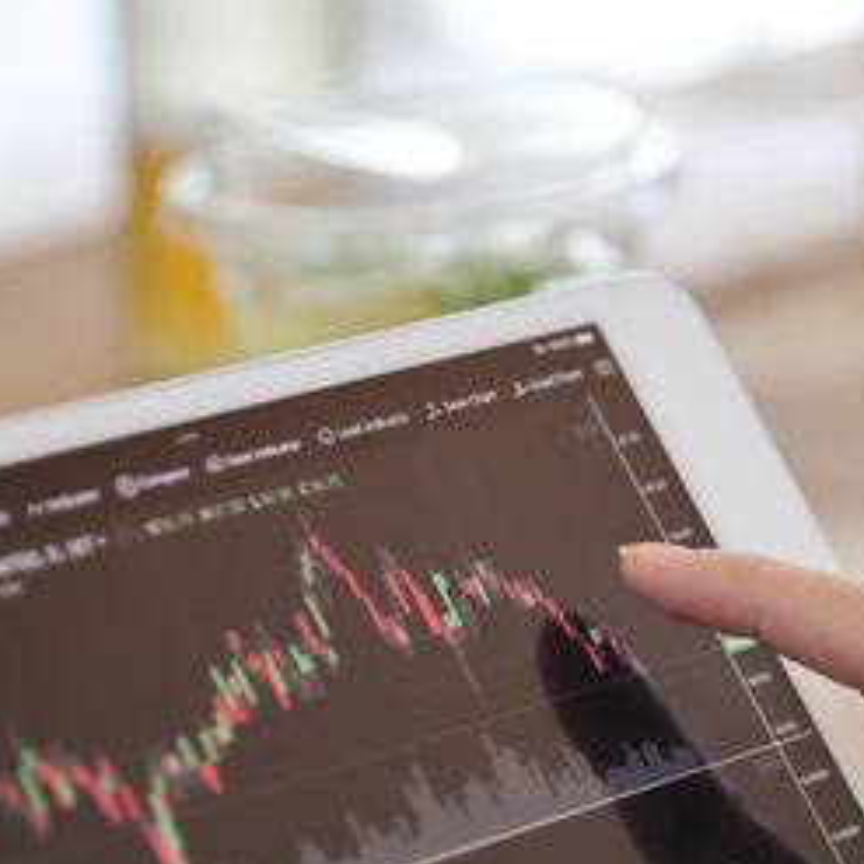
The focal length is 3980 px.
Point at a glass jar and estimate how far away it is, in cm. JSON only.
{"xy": [414, 204], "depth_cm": 81.1}
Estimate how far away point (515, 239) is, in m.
0.820
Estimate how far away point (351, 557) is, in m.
0.576
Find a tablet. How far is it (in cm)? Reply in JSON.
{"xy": [292, 792], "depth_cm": 55.7}
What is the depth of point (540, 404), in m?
0.601
